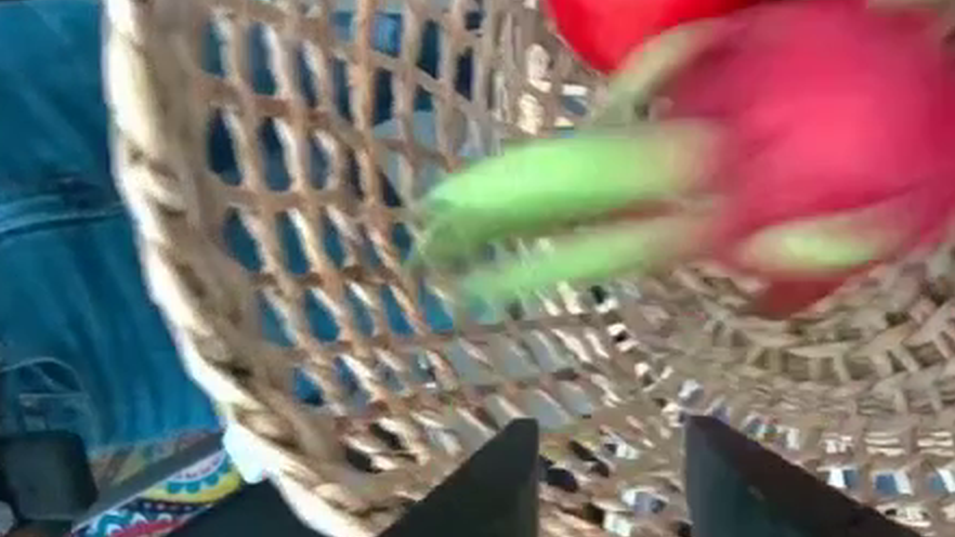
### Would the gripper still be short of the pink dragon fruit at (x=800, y=137) after advancing 0.2 meters in the direction it points?
no

### Which way must you shift to be aligned with the pink dragon fruit at (x=800, y=137): left or right?
right

### In the gripper's frame of reference, is the pink dragon fruit at (x=800, y=137) up or down from the jaws' axis, and how much?
up 0.039 meters

